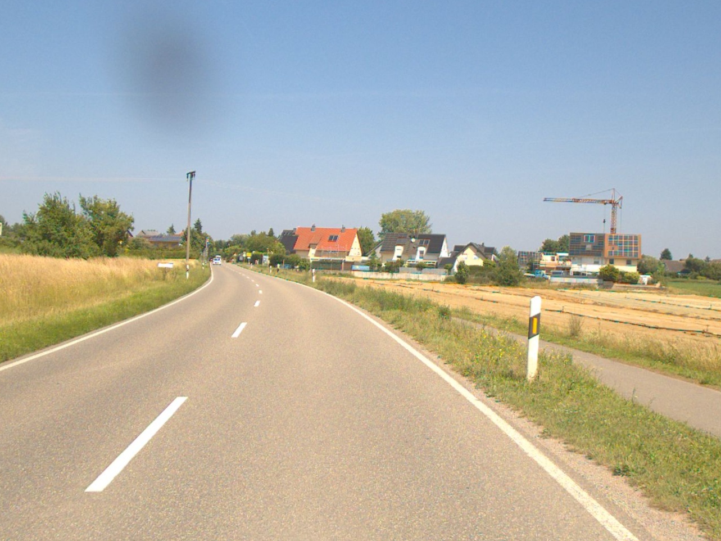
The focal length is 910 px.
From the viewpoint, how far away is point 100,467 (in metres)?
6.74

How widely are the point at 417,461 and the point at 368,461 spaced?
385mm

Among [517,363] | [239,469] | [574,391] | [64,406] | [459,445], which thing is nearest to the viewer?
[239,469]

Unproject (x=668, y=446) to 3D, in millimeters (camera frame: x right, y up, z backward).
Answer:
(2516, -1370, -7515)

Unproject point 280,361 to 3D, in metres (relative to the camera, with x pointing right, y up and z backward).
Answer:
(-1.21, -1.32, -13.77)

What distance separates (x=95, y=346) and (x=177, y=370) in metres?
4.16

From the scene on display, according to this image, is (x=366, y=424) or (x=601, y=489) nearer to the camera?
(x=601, y=489)

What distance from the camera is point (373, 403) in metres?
9.78

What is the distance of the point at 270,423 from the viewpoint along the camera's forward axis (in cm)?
865

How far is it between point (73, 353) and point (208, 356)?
243 cm

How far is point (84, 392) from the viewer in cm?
1057

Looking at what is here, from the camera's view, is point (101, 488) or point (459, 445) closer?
point (101, 488)

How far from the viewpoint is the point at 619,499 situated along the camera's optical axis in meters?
6.05

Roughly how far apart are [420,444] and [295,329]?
12.5 meters

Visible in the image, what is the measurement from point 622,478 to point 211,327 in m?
15.2

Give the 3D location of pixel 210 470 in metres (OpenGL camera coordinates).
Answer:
(-1.11, -1.41, -6.69)

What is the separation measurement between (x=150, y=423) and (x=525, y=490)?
386 centimetres

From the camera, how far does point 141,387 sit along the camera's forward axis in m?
11.0

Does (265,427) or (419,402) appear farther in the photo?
(419,402)

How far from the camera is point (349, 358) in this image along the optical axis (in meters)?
14.3

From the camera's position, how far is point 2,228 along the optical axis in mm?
54665

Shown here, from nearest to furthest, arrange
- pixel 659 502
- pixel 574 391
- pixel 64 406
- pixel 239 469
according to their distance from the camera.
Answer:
pixel 659 502, pixel 239 469, pixel 64 406, pixel 574 391

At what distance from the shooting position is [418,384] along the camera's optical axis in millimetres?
11277
